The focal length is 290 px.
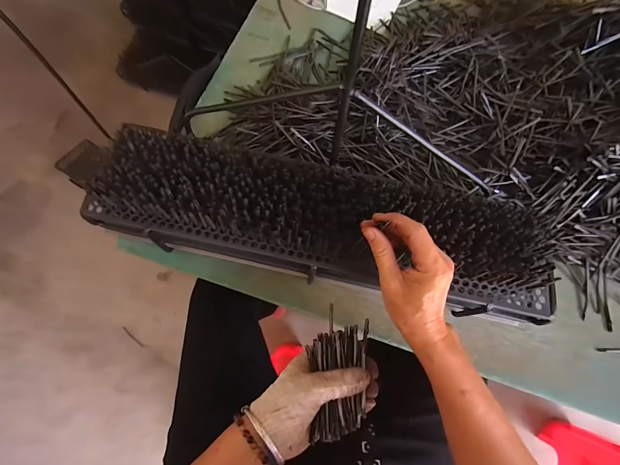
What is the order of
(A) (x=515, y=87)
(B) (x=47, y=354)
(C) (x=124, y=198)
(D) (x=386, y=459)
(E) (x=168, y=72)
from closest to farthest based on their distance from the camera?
(C) (x=124, y=198), (D) (x=386, y=459), (A) (x=515, y=87), (B) (x=47, y=354), (E) (x=168, y=72)

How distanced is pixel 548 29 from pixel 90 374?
1.46 meters

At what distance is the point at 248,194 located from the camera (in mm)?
352

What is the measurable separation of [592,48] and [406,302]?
56.2 cm

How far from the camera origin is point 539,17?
0.56 m

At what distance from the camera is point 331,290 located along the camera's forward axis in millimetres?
434

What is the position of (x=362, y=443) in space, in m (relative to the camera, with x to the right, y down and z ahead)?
(0.073, 0.294, 0.407)

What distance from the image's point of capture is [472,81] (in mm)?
536

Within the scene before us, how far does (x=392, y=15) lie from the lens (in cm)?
63.4

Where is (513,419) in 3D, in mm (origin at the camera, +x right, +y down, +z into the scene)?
(646, 594, 930)

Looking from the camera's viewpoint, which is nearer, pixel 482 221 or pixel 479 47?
pixel 482 221

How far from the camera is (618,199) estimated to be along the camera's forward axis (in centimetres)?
43.9

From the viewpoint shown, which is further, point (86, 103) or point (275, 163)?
point (86, 103)

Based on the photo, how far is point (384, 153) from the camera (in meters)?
0.48

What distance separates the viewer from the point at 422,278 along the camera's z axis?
26.0 cm

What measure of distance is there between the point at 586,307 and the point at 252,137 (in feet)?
1.94

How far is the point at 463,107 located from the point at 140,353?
1135 millimetres

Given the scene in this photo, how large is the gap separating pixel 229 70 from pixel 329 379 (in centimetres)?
56.3

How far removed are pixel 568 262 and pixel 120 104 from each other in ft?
5.05

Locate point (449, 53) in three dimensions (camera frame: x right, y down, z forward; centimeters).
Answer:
(26.2, -33.6, 55.0)

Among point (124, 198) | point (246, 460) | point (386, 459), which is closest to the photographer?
point (246, 460)

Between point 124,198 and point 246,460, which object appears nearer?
point 246,460

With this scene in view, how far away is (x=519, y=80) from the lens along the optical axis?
0.52 m
